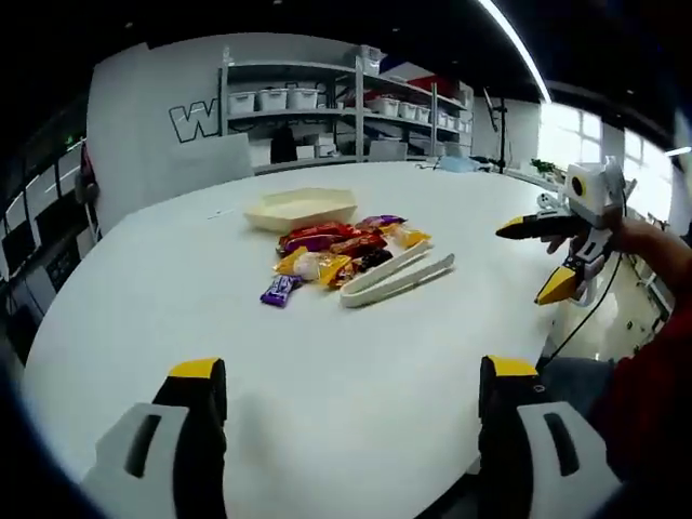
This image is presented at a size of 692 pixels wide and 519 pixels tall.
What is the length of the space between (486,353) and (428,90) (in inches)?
178.76

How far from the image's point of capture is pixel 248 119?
1.730 m

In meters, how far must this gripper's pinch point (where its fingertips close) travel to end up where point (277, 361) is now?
0.060

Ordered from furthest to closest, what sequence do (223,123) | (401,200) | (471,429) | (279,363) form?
(223,123) → (401,200) → (279,363) → (471,429)

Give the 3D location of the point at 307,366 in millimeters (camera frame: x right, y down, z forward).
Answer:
(-30, 73, 145)

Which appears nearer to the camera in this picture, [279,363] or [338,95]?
[279,363]

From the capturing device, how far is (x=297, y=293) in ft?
0.715

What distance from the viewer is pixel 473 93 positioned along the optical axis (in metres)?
3.542

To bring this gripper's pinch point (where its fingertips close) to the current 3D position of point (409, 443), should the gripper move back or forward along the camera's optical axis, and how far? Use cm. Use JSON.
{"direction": "back", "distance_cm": 3.1}

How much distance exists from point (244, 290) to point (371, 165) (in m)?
1.116

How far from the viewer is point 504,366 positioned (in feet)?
0.246

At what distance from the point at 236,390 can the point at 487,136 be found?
5582 millimetres

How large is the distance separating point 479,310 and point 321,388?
15.4cm

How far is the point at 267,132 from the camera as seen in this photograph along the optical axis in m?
2.176

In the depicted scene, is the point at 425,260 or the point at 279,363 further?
the point at 425,260

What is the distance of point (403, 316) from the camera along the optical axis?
18.8 cm

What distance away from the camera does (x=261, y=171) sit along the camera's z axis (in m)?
1.952

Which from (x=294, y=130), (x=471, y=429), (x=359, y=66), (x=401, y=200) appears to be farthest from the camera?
(x=294, y=130)

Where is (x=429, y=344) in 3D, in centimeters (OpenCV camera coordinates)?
(6.0, 6.4, 15.9)

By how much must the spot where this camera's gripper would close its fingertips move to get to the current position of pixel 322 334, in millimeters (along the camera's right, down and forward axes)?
(-19, 7, 47)

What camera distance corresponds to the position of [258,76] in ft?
5.564

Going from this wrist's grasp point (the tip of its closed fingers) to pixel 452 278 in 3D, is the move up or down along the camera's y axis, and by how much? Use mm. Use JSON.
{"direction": "up", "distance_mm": 31}

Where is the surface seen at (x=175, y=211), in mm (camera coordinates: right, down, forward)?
(-566, -159, 567)

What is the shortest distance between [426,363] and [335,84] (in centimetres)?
328.4

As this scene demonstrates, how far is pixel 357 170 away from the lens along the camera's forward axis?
1.013 meters

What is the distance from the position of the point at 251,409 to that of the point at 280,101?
2.369 meters

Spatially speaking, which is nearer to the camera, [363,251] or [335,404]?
[335,404]
